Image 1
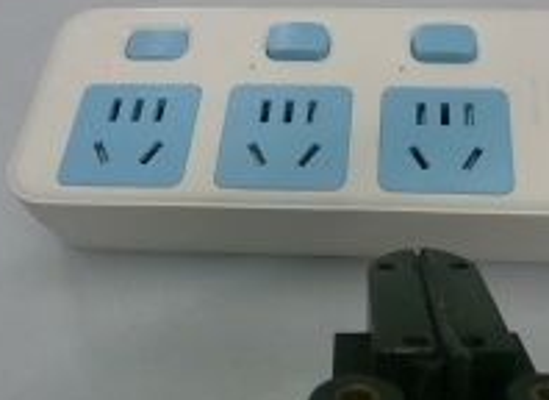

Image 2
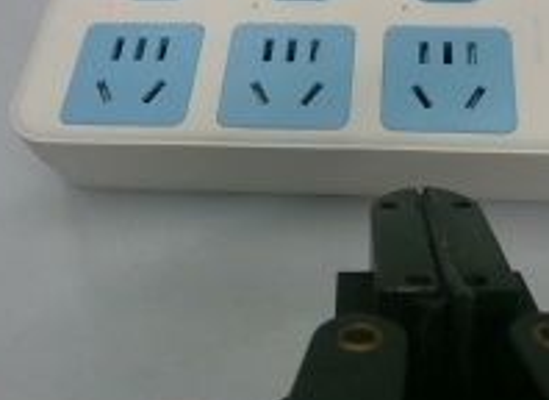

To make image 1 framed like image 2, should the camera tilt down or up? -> down
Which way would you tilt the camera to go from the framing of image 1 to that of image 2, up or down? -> down
